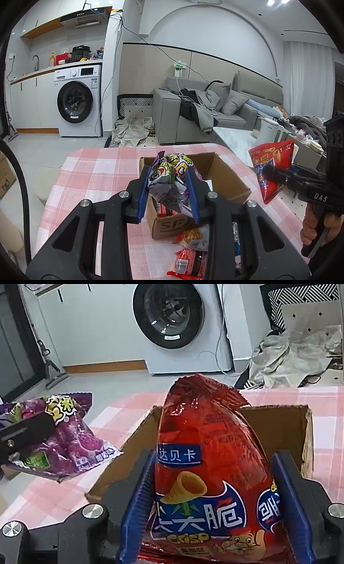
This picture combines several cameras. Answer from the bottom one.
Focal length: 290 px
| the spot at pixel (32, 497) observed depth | 55.3 cm |
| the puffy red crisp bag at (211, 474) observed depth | 9.1 cm |
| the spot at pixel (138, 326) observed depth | 239.1 cm |
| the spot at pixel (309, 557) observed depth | 6.1 cm |
